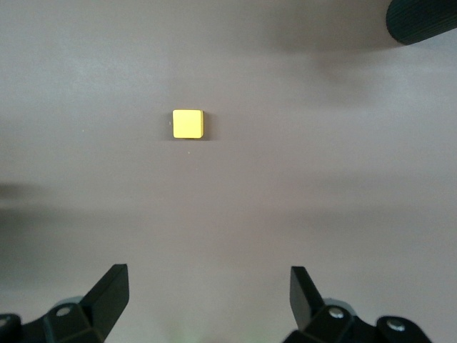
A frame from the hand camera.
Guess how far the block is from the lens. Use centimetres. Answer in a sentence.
The photo places the block at a depth of 49.6 cm.
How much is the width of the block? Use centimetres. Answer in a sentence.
From the image, the width of the block is estimated at 5.8 cm.
